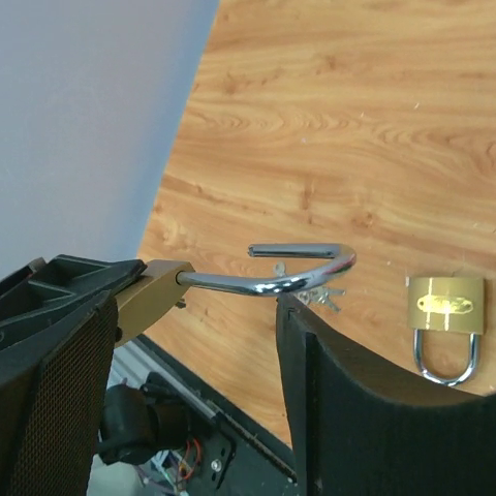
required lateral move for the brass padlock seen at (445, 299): right
